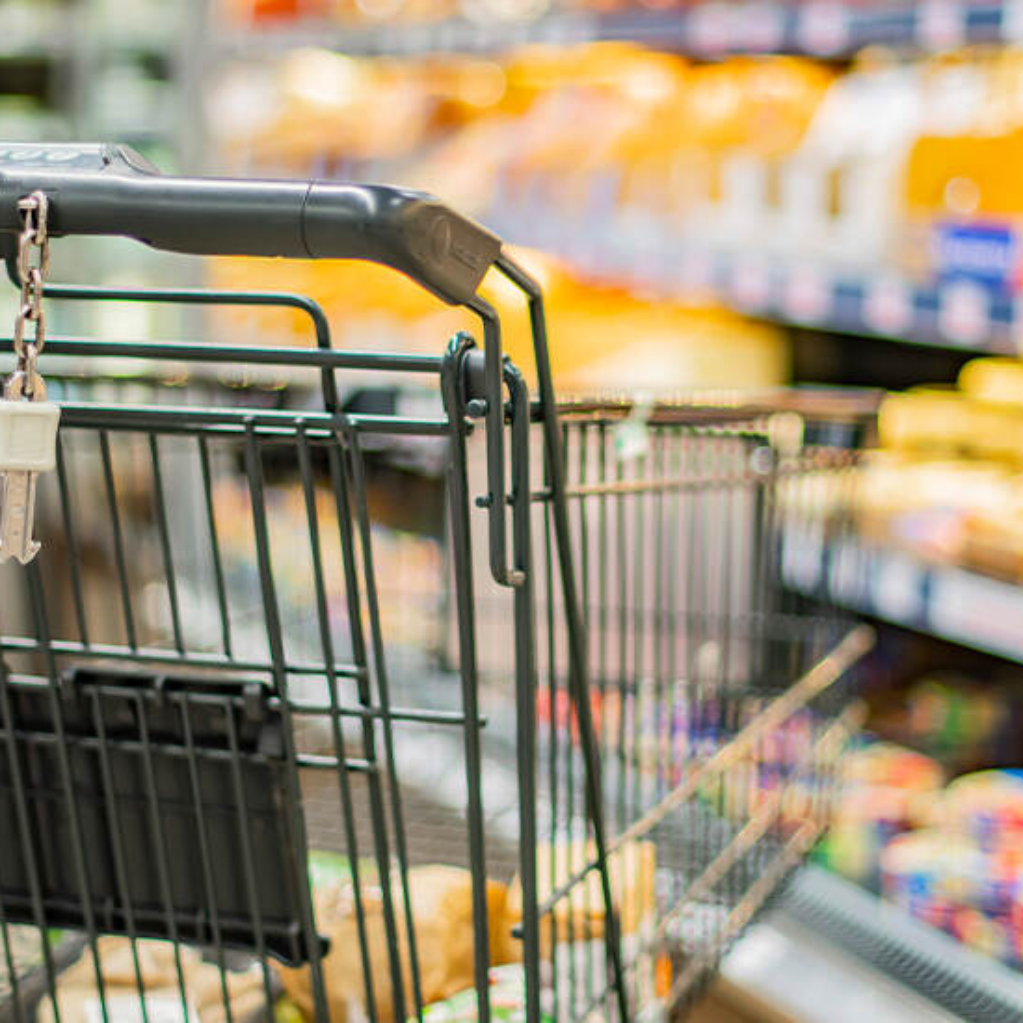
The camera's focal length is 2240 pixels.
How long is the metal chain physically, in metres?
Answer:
~0.11 m
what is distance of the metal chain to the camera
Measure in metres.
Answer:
~1.16 m
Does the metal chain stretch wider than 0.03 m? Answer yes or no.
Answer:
No
